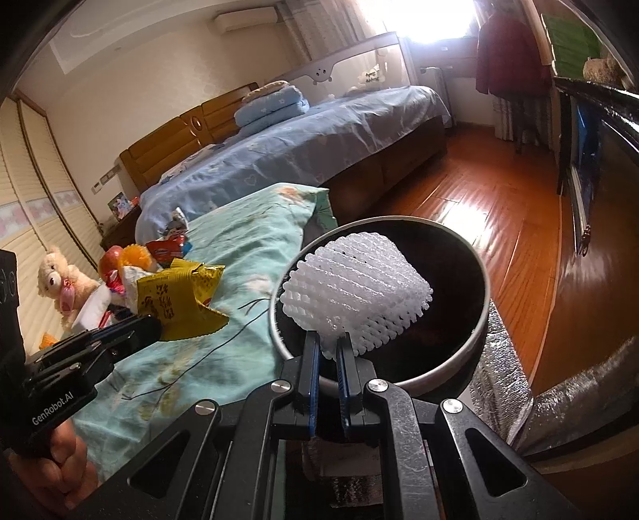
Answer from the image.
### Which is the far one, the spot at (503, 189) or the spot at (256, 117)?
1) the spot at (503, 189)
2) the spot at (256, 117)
2

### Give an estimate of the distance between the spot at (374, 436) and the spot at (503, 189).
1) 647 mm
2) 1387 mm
2

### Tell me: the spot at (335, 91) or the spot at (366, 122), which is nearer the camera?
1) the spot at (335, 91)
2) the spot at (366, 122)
2

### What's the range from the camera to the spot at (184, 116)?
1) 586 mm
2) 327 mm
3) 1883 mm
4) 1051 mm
3

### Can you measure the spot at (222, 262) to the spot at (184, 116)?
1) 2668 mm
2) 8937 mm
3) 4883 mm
1

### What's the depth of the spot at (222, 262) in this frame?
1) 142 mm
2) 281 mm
2

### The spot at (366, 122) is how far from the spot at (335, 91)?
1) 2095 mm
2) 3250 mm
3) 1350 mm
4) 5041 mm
3

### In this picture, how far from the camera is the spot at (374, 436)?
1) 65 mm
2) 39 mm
1

